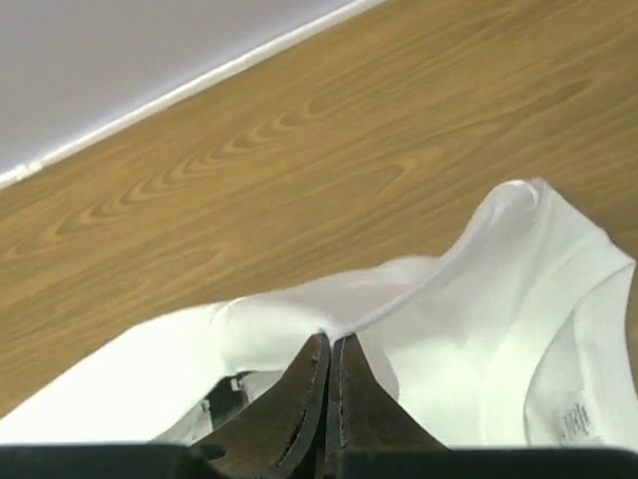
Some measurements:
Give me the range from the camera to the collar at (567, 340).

Roughly 0.326 metres

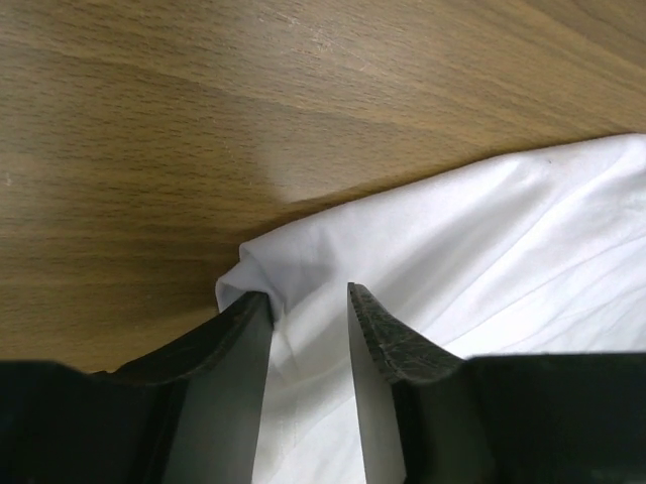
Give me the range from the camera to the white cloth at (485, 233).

Roughly 0.183 metres

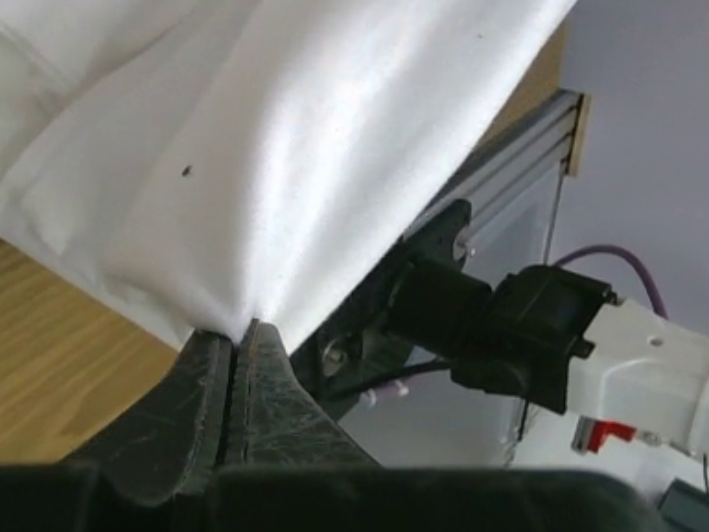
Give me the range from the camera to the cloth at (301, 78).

Roughly 0.146 metres

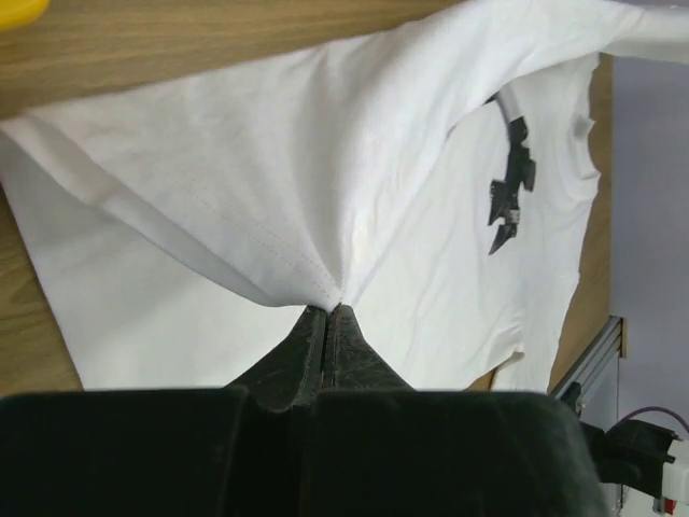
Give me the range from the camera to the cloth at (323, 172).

Roughly 0.206 metres

